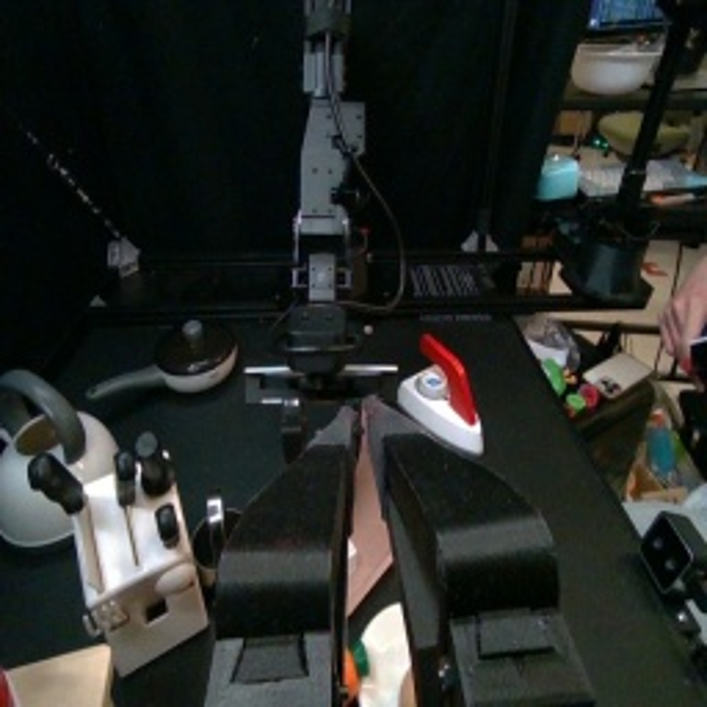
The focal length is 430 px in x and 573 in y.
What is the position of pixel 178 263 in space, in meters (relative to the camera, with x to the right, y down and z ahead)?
(-0.347, -0.137, 0.847)

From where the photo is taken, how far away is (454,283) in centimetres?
80.6

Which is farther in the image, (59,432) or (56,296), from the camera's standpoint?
(56,296)

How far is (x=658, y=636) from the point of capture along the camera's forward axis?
377 mm

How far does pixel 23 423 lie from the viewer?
1.467ft

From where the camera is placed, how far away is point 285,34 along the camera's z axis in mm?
739

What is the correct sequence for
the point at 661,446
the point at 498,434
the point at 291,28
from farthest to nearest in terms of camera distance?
the point at 661,446, the point at 291,28, the point at 498,434

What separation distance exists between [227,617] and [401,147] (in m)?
0.803

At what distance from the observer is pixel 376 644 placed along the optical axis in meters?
0.353

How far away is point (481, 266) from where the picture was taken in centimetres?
85.4

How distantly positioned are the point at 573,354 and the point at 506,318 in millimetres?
305

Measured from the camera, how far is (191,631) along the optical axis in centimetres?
36.8

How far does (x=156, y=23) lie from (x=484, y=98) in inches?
22.51

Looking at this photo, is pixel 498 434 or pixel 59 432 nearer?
pixel 59 432

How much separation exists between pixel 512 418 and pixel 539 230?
0.486m

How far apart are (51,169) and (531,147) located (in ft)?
2.598

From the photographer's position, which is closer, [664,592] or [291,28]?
[664,592]

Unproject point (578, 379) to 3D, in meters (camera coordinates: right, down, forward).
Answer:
(0.459, 0.036, 0.884)

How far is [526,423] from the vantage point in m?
0.558

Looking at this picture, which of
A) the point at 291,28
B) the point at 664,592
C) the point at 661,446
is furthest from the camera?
the point at 661,446

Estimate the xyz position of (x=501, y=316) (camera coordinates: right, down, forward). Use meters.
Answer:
(0.247, -0.051, 0.730)

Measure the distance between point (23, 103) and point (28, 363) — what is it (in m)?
0.267

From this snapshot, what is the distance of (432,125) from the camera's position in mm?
785
